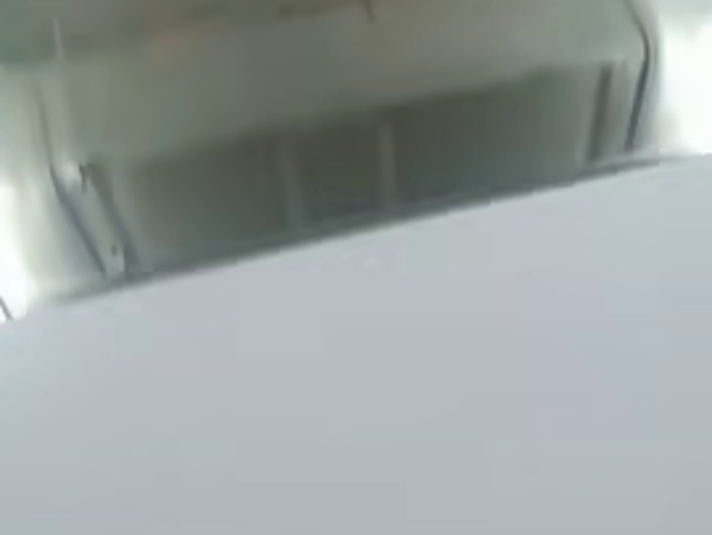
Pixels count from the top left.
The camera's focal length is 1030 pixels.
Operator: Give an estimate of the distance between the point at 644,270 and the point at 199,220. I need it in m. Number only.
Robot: 2.06
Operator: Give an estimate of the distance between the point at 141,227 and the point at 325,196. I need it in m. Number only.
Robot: 0.47
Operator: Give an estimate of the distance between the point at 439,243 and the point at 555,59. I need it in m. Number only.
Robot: 1.74
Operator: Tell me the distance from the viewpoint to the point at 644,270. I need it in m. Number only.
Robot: 0.64
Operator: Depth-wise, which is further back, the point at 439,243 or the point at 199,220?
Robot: point at 199,220
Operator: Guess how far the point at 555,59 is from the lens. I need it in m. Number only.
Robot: 2.31
